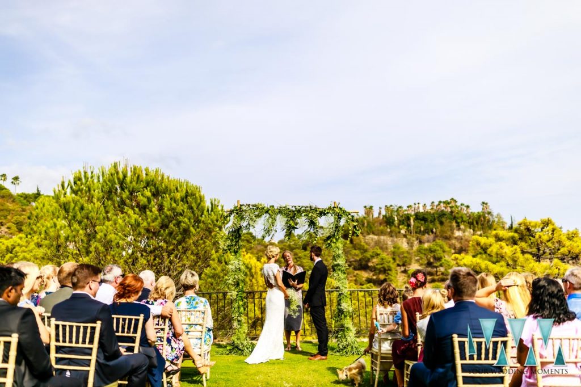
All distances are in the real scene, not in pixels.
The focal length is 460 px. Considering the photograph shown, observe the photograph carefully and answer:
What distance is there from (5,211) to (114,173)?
38.8 m

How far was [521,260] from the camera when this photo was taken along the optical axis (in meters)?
21.6

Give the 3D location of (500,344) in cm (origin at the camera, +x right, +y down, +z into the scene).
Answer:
(148, 107, 328)

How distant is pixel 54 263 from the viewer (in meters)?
11.5

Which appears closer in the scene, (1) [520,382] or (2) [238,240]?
(1) [520,382]

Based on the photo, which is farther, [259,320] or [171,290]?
[259,320]

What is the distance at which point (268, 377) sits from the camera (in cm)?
685

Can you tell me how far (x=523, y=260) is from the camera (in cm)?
2152

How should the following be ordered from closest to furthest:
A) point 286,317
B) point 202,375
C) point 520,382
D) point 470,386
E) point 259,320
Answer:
1. point 470,386
2. point 520,382
3. point 202,375
4. point 286,317
5. point 259,320

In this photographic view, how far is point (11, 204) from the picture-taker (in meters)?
47.9

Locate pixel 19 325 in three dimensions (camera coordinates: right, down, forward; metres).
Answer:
(-1.80, 0.88, 3.07)

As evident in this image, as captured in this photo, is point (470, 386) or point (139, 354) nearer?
point (470, 386)

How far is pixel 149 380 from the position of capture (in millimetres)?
4754

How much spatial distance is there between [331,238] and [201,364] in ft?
14.6

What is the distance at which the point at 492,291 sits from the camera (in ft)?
15.4

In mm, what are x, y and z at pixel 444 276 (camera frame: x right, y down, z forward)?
(13414, 7189, 40281)

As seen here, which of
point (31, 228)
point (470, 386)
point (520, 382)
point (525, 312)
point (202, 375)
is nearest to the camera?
point (470, 386)

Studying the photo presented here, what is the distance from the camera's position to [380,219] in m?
68.8

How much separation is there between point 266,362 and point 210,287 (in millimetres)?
5419

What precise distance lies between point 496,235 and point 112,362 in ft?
75.6

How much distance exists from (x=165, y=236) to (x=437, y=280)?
32.0 m

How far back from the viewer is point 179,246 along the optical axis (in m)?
12.5

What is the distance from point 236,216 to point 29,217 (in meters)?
7.01
